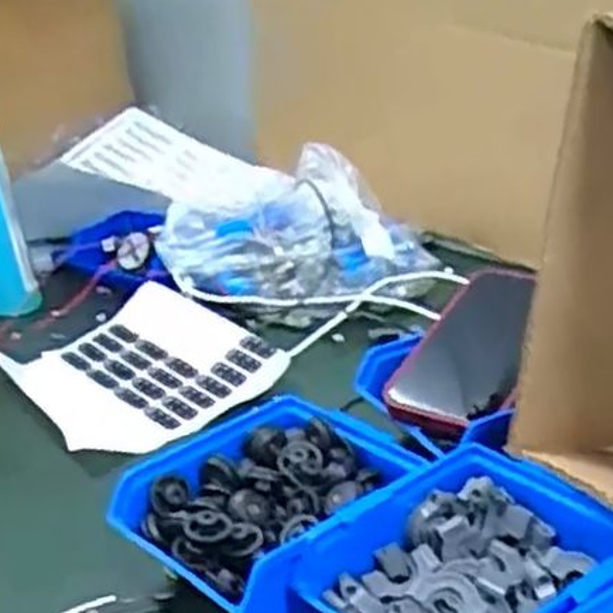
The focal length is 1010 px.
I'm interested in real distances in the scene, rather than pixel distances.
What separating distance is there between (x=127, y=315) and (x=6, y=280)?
0.177 metres

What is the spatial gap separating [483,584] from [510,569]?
21 mm

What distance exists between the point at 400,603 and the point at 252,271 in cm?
43.9

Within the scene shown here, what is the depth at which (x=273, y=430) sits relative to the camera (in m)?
0.563

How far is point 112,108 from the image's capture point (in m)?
1.199

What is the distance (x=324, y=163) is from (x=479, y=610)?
46.9 cm

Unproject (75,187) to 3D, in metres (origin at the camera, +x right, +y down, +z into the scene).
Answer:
(-0.211, -0.106, 0.971)

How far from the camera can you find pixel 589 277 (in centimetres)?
55.5

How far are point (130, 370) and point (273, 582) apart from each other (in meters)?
0.355

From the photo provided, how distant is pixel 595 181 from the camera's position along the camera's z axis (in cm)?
51.4

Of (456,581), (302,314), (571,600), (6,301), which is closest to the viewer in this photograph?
(571,600)

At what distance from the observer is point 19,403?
2.348 feet

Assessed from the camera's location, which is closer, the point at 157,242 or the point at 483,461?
the point at 483,461

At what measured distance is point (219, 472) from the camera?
546 mm

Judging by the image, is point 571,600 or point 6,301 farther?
point 6,301

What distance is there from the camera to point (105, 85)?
1.154m

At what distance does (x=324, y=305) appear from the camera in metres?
0.840

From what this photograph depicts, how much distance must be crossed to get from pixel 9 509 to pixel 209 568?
0.620ft

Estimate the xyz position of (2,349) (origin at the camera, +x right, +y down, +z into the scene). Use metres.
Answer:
(-0.249, 0.038, 0.847)

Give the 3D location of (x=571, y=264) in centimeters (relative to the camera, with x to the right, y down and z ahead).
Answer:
(14.4, -2.2, 54.7)

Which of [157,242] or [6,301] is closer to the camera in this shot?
[157,242]

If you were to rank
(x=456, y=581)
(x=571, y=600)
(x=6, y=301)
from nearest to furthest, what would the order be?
(x=571, y=600), (x=456, y=581), (x=6, y=301)

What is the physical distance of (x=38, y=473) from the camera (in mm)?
645
